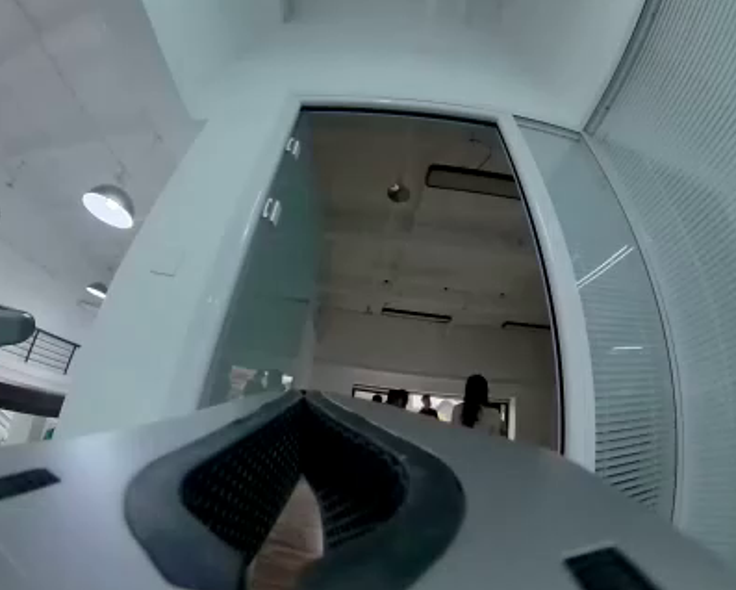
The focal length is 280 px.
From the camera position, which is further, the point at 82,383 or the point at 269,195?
the point at 269,195

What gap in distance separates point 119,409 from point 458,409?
8.943 feet

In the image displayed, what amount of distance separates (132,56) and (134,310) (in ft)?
3.437

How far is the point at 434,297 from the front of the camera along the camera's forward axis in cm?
535.2

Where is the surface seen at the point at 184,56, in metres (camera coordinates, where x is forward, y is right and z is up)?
(0.768, -0.740, 1.009)

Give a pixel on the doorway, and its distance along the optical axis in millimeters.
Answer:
(434, 275), 4884 millimeters

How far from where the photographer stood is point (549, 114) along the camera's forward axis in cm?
110.9

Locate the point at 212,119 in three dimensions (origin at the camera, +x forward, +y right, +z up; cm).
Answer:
(93.6, -64.8, 75.1)

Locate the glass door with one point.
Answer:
(264,288)

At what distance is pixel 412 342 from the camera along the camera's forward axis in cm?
601.3

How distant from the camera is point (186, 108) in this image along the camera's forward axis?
885mm

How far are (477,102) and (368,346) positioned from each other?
521.0 cm

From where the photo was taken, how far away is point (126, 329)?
1.881ft

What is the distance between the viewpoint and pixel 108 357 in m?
0.538

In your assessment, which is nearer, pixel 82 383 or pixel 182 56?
pixel 82 383

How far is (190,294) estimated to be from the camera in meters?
0.639

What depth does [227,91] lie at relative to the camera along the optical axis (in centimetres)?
103.6

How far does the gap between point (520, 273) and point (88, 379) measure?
17.163 feet

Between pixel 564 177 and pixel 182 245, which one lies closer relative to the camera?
pixel 182 245
